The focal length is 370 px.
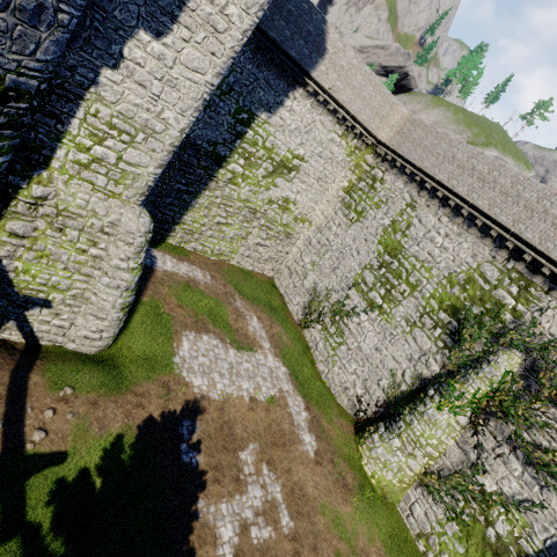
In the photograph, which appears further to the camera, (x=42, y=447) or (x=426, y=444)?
(x=426, y=444)

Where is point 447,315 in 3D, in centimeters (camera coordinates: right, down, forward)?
(899, 189, 2006)

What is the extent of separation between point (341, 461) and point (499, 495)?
22.1 ft

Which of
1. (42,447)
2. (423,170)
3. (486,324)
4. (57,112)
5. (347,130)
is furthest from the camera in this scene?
(347,130)

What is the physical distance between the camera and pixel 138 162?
12118 mm

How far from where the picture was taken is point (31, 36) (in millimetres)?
7362

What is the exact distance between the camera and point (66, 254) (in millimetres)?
12520

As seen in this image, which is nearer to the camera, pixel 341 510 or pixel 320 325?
pixel 341 510

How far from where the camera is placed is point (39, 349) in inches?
544

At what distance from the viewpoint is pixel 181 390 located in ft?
52.4

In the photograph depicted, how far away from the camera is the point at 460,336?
19.4 meters

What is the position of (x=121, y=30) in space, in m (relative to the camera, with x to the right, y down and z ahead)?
(-4.29, -6.76, 9.44)

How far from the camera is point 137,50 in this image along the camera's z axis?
32.5ft

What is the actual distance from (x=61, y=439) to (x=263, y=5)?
570 inches

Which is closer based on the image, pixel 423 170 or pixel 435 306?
pixel 435 306

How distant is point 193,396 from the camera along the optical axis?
53.2ft

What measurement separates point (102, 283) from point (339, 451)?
1409cm

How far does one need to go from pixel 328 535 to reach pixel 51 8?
64.1ft

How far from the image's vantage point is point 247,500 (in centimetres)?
1486

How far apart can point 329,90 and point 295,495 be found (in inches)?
824

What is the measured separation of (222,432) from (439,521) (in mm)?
11033

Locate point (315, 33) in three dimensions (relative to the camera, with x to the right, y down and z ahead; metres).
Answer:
(2.00, -13.22, 18.72)

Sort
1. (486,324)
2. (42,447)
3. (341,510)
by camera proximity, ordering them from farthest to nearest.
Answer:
(486,324) → (341,510) → (42,447)
